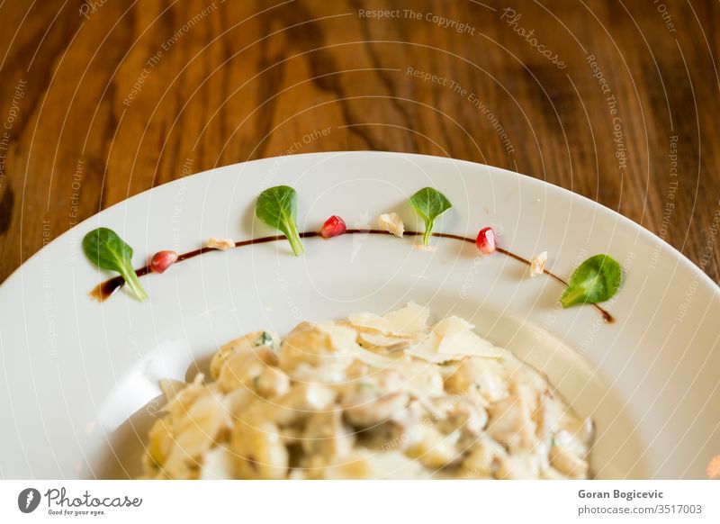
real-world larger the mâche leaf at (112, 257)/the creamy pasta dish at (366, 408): The creamy pasta dish.
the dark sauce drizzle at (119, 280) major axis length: 7.8 inches.
